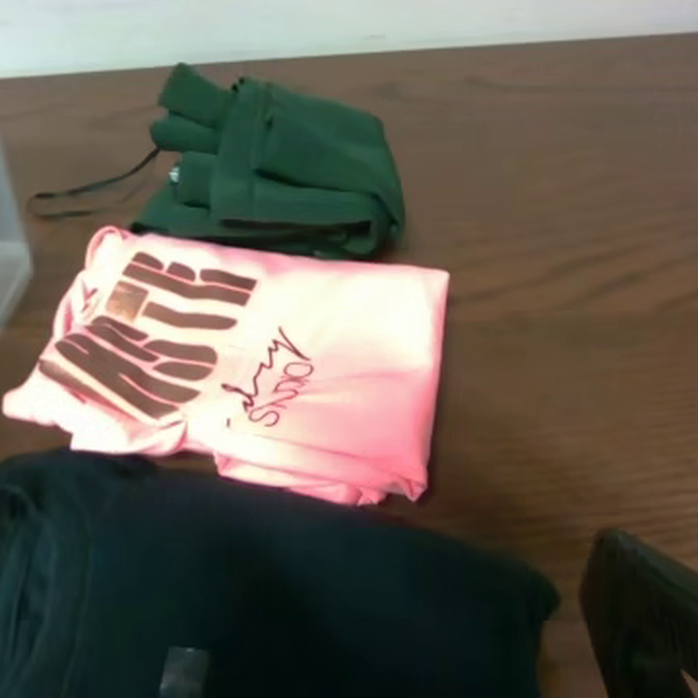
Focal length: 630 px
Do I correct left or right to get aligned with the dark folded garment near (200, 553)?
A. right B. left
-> B. left
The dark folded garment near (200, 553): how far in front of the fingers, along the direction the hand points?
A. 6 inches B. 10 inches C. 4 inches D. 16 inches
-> C. 4 inches
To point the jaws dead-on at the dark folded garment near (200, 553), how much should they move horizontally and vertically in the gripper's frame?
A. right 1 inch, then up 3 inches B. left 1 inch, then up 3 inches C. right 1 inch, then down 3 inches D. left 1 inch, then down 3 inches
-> D. left 1 inch, then down 3 inches
